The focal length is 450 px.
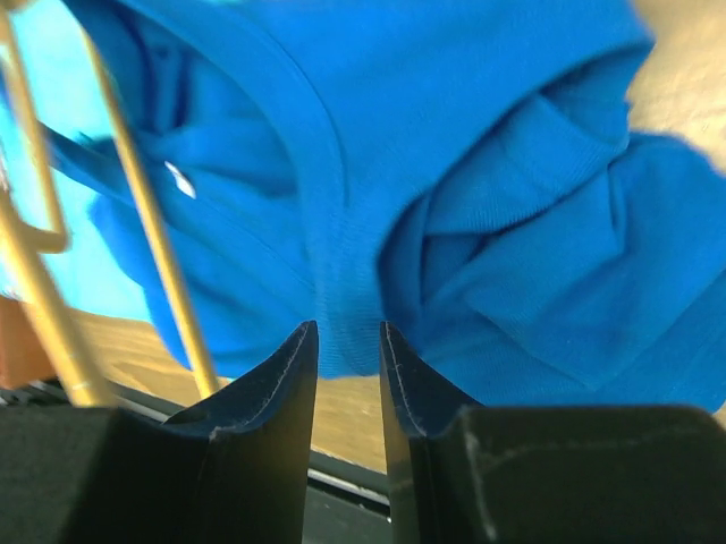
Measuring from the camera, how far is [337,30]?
18.3 cm

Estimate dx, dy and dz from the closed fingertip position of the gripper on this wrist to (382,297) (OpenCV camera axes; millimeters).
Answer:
(12, -11, 18)

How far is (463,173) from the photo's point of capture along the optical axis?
17.1cm

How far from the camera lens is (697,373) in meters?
0.170

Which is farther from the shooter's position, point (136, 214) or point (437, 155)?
point (136, 214)

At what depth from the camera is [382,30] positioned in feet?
0.569

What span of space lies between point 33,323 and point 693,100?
1.708 feet

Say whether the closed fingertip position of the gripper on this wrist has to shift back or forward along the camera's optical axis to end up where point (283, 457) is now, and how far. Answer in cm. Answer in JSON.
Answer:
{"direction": "back", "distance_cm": 5.8}

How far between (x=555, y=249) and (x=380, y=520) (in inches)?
8.30

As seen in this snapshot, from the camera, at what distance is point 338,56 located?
177 mm

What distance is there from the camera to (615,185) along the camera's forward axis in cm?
16.2

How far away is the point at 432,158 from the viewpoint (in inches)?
6.39

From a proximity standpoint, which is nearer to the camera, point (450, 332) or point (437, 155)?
point (437, 155)

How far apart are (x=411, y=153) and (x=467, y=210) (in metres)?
0.031

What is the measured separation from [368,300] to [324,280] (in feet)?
0.062

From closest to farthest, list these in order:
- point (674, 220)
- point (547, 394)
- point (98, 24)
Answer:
point (674, 220) < point (547, 394) < point (98, 24)

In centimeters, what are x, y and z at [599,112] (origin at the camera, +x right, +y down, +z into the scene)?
(8.4, -5.8, 15.8)

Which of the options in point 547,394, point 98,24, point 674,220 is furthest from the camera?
point 98,24

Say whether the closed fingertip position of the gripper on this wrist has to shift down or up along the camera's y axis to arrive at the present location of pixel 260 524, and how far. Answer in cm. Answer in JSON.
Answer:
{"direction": "down", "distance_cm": 2.2}

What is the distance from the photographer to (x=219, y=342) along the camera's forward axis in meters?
0.251

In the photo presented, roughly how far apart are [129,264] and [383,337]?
19.5cm

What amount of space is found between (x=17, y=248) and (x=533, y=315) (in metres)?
0.170

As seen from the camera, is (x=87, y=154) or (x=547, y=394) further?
(x=87, y=154)

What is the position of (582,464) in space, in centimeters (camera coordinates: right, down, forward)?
(1.5, 1.3, 3.1)

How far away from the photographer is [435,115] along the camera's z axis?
0.528 feet

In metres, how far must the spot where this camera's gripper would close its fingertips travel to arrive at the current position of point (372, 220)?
0.045

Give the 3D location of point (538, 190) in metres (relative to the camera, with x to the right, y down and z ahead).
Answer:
(0.065, -0.032, 0.169)
